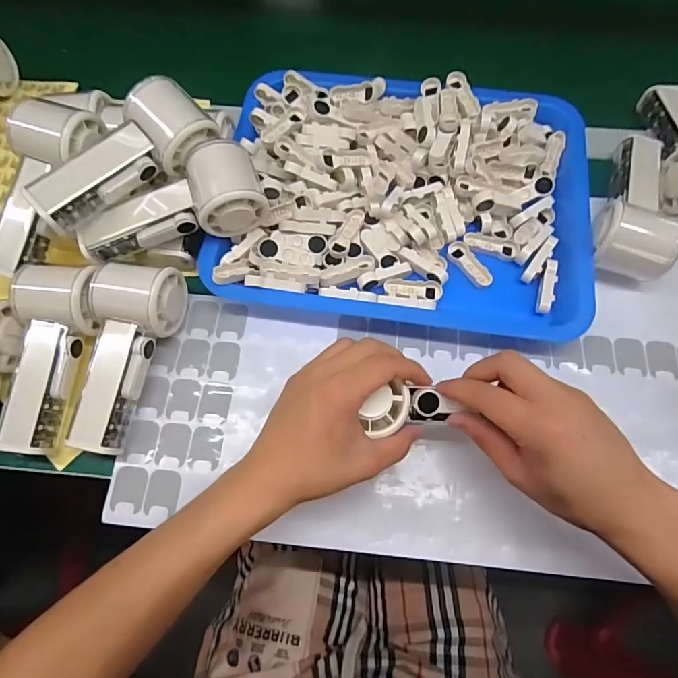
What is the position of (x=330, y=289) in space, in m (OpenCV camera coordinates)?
(-0.007, -0.043, 0.388)

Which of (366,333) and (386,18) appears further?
(386,18)

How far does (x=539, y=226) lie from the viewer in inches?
16.28

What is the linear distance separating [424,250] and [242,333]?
18.0 centimetres

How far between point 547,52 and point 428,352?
976 millimetres

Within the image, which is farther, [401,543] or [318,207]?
[318,207]

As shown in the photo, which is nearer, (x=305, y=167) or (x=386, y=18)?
(x=305, y=167)

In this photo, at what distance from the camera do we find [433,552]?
33.0 cm

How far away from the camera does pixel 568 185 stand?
423 millimetres

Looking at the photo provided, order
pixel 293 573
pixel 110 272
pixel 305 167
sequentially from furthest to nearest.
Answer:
pixel 293 573, pixel 305 167, pixel 110 272

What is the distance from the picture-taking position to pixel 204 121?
36.1 centimetres

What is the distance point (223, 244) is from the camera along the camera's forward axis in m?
0.392

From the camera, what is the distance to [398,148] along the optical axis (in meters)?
0.426

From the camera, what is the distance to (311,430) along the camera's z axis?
0.274 meters

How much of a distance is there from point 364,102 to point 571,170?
0.209 m

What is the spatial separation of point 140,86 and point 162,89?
0.016 meters

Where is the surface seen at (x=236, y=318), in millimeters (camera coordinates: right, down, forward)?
(-91, -18, 397)

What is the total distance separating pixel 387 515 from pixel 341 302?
17.7 centimetres

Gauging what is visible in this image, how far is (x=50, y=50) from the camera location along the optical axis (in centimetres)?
74.7

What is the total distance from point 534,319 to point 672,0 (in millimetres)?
855

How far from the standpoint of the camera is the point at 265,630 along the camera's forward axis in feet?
1.521

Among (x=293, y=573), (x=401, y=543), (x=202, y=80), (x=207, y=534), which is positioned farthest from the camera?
(x=202, y=80)

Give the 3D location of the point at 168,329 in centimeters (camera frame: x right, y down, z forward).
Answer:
(-14.0, -0.8, 37.0)
